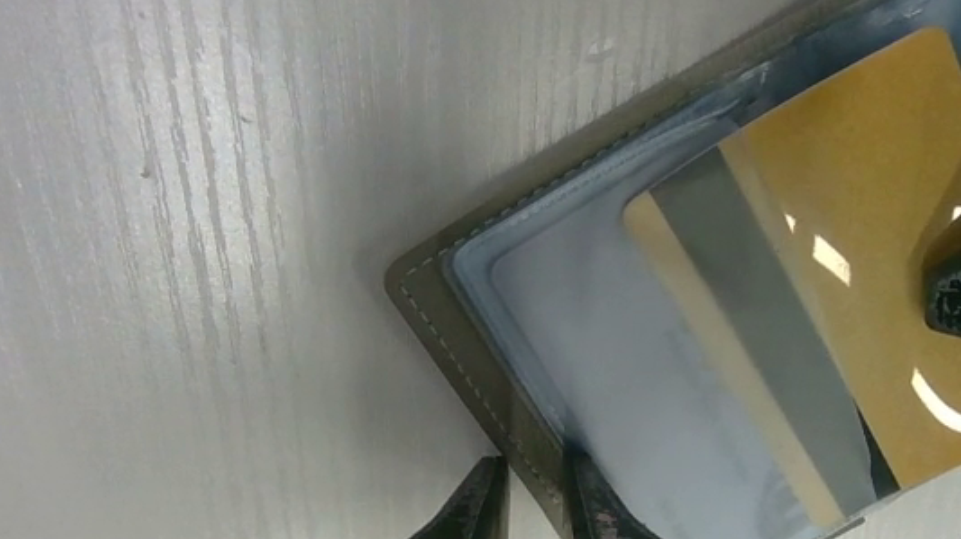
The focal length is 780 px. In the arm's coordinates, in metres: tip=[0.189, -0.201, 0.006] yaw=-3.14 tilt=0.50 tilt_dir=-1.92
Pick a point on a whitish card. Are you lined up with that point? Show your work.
Whitish card: pixel (615, 359)
Spot straight below the gripper: (533, 464)
Gap right in the image ≈ 0.015 m
Gap up in the image ≈ 0.023 m
Image right, in the arm's axes = (cos(yaw), sin(yaw)) = (cos(-3.14), sin(-3.14)) = (-1.000, -0.002)
Image up, in the arm's axes = (-sin(yaw), cos(yaw)) = (0.002, -1.000)
Move = gap right · image right + gap up · image up = 0.015 · (-1.000, -0.002) + 0.023 · (0.002, -1.000) = (-0.015, -0.023) m
Goal = tip + move = (0.189, -0.201) + (-0.015, -0.023) = (0.174, -0.224) m
Length of the move = √((-0.015)² + (-0.023)²) = 0.027 m
Lined up (within 0.02 m)? 0.027 ≥ 0.02, so no
